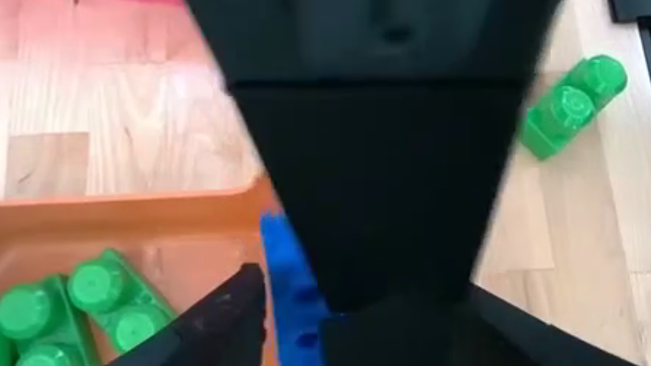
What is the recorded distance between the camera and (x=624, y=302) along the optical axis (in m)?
0.289

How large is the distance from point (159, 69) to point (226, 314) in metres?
0.253

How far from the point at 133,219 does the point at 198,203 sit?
0.135 ft

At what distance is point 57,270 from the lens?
252mm

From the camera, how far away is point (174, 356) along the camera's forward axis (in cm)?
6.4

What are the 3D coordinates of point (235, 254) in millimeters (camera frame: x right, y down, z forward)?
(-52, 41, 267)

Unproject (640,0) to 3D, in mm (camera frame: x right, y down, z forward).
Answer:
(218, -126, 346)

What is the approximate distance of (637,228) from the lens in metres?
0.304

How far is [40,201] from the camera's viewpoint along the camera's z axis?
0.708 ft

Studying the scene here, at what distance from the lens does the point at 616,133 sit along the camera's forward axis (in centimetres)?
32.2

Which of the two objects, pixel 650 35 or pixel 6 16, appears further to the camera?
pixel 650 35

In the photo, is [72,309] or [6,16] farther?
[6,16]

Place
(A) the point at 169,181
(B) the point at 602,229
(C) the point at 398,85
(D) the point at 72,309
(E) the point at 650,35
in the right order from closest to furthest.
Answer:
(C) the point at 398,85 < (D) the point at 72,309 < (A) the point at 169,181 < (B) the point at 602,229 < (E) the point at 650,35

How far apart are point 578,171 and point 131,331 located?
282mm

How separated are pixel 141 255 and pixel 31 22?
17.0 cm

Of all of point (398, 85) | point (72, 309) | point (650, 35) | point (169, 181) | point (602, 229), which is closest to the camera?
point (398, 85)

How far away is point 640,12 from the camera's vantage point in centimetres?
34.4

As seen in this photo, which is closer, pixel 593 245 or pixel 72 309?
pixel 72 309

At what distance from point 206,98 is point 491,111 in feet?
0.888

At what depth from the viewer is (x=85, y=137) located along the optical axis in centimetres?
27.9

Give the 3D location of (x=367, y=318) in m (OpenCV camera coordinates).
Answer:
(0.005, 0.016, 0.057)

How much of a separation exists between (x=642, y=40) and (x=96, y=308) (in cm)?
39.0

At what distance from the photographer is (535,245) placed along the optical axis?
293 millimetres
